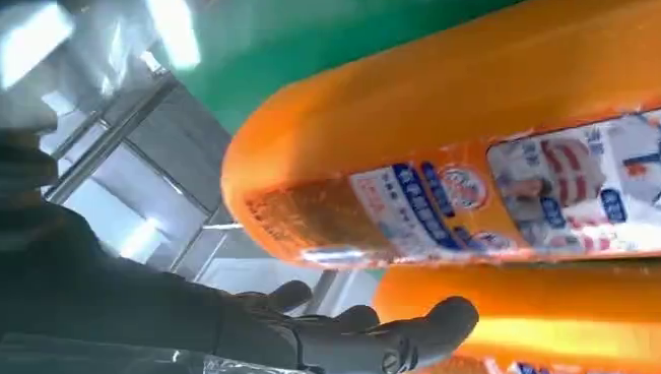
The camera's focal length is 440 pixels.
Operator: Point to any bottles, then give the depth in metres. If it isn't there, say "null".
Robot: (536, 137), 0.106 meters
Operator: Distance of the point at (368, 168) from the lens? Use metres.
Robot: ~0.140 meters
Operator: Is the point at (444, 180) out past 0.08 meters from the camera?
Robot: Yes
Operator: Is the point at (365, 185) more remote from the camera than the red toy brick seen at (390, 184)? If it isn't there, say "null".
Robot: null
